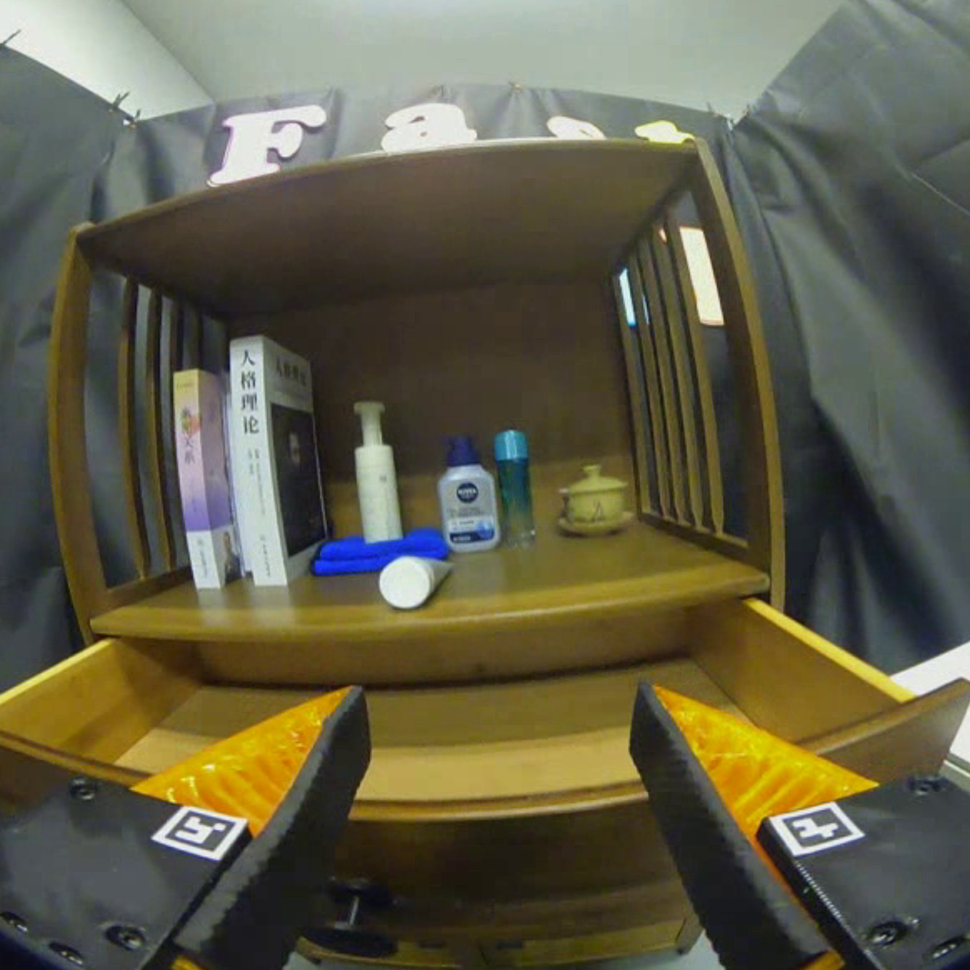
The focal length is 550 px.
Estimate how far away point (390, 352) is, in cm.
67.7
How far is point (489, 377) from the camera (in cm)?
68.4
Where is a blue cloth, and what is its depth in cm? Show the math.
Pixel: (350, 555)
Opposite edges: (316, 559), (447, 545)
Apparent size = √((447 − 316)² + (559 − 545)²) = 132 px
Real size ≈ 13.2 cm
Distance from the camera = focal length × real size / apparent size = 550 × 13.2 / 132 = 55.0 cm
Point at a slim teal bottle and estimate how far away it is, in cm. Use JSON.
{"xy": [514, 460], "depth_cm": 59.0}
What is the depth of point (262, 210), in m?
0.37
